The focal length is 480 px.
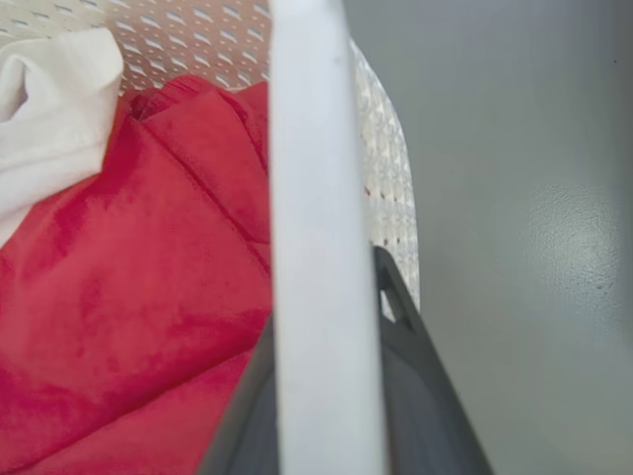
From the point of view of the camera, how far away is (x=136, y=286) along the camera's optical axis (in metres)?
0.163

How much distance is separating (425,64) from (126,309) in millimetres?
332

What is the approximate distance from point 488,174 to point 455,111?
59 mm

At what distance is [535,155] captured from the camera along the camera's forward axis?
0.367 m

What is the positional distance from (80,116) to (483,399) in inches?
13.93

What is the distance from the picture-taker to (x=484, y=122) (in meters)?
0.381

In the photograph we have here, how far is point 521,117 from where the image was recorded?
371mm

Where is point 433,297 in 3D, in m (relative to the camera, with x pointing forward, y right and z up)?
(0.394, 0.097, -0.050)

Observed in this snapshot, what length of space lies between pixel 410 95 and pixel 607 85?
0.150m

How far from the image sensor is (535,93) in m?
0.368

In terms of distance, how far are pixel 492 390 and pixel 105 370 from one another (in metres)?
0.314

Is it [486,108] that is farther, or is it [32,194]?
[486,108]

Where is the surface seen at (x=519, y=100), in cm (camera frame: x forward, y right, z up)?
(37.2, 16.2, 10.9)

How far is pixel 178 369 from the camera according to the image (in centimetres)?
16.2

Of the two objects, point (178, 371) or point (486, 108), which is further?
point (486, 108)

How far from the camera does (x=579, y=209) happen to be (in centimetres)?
35.5

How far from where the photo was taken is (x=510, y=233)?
1.223ft

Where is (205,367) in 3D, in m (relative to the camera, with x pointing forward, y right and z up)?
(0.164, -0.038, -0.044)

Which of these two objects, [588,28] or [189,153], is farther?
[588,28]

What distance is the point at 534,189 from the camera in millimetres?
366
